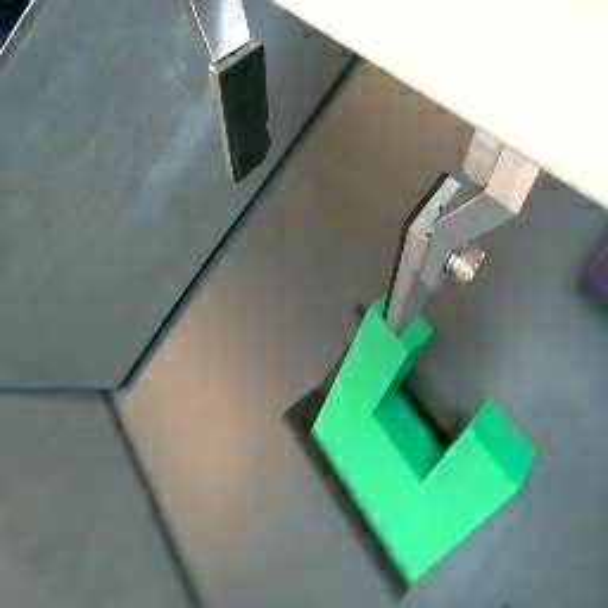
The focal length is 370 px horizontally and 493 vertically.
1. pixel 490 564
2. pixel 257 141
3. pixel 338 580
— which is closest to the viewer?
pixel 257 141

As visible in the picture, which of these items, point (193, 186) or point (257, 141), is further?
point (193, 186)

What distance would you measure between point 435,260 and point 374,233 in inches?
8.13

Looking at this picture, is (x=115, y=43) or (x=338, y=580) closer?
(x=338, y=580)

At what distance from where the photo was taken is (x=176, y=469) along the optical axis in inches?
13.61

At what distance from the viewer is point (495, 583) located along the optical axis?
0.25 meters

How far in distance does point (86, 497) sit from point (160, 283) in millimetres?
159

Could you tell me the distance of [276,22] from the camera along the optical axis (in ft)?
1.08

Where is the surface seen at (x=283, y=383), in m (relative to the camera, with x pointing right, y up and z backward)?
(-0.012, -0.052, -0.325)

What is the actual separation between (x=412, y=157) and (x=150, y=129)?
233mm

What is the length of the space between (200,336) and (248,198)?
11.1 cm

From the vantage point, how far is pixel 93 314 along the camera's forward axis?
358mm

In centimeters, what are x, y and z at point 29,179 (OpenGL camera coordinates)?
(-23.5, 8.2, -32.3)

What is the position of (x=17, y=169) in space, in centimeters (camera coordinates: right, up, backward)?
(-24.3, 8.7, -31.9)

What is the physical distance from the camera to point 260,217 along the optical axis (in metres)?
0.36

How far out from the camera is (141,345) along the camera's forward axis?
37.3cm

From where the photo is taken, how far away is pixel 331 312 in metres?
0.32

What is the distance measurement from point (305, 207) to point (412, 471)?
7.92 inches

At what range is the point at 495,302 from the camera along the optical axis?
0.911 feet

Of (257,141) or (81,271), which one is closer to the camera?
(257,141)

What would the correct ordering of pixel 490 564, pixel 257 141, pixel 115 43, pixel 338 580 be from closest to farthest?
pixel 257 141 → pixel 490 564 → pixel 338 580 → pixel 115 43

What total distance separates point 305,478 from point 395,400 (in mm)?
102

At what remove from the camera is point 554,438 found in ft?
0.82
